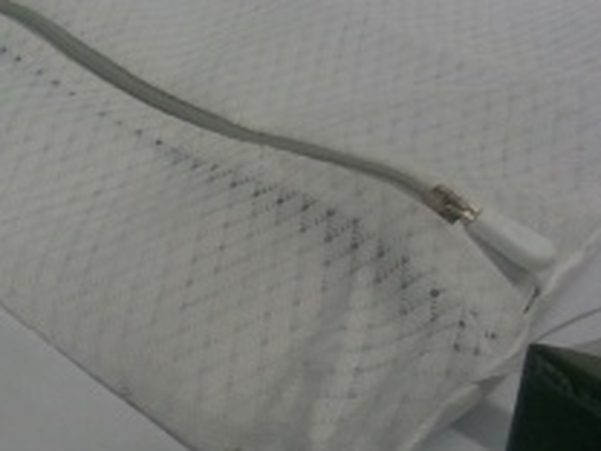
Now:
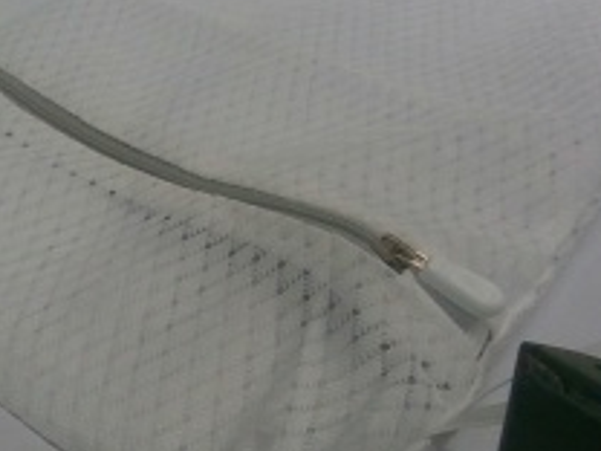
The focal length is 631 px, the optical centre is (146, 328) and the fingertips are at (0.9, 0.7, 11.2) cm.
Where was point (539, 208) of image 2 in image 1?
[590, 170]
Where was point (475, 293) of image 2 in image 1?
[526, 245]
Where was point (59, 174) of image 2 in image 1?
[105, 123]
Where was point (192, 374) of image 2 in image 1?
[239, 315]
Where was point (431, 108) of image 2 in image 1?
[483, 69]
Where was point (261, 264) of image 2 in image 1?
[310, 212]
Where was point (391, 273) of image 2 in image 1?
[442, 223]
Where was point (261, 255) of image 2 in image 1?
[310, 204]
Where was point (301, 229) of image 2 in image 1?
[352, 180]
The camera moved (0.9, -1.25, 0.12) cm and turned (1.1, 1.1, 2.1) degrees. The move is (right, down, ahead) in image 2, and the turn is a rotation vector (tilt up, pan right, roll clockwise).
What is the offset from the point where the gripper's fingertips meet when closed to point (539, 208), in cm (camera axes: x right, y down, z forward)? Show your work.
Match in image 1: (590, 170)
Lens distortion: small
Without the rotation = (590, 170) rotated by (-1.1, -1.1, -2.1) degrees = (564, 169)
Shift in y = 169 - 208 = -39 px
Pixels from centre = 169 - 328 = -159 px
Depth = (focal length * move down - pixels from centre * move ahead) / shift = (631 * (-1.25) - (-159) * 0.12) / (-39) = (-788.75 - (-19.08)) / (-39) = -769.67 / (-39) = 19.7 cm
Right of the camera = (x - centre x) * depth / focal length = (539 - 146) * 19.7 / 631 = 12.3 cm
Down from the camera = (y - centre y) * depth / focal length = (208 - 328) * 19.7 / 631 = -3.7 cm
From the fingertips = (right, down, depth) - fingertips = (12.3, -3.7, 19.7) - (0.9, 0.7, 11.2) = (11.4, -4.4, 8.5) cm
Would closing now pinch that exact spot? no
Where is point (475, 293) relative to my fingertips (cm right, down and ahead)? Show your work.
Match in image 1: (526, 245)
Lens distortion: small
Without the rotation = (526, 245) rotated by (-1.1, -1.1, -2.1) degrees = (506, 245)
Shift in y = 245 - 293 = -48 px
Pixels from centre = 245 - 328 = -83 px
Depth = (focal length * move down - pixels from centre * move ahead) / shift = (631 * (-1.25) - (-83) * 0.12) / (-48) = (-788.75 - (-9.96)) / (-48) = -778.79 / (-48) = 16.2 cm
Right of the camera = (x - centre x) * depth / focal length = (475 - 146) * 16.2 / 631 = 8.4 cm
Down from the camera = (y - centre y) * depth / focal length = (293 - 328) * 16.2 / 631 = -0.9 cm
From the fingertips = (right, down, depth) - fingertips = (8.4, -0.9, 16.2) - (0.9, 0.7, 11.2) = (7.5, -1.6, 5.0) cm
Would closing now pinch that exact spot? no
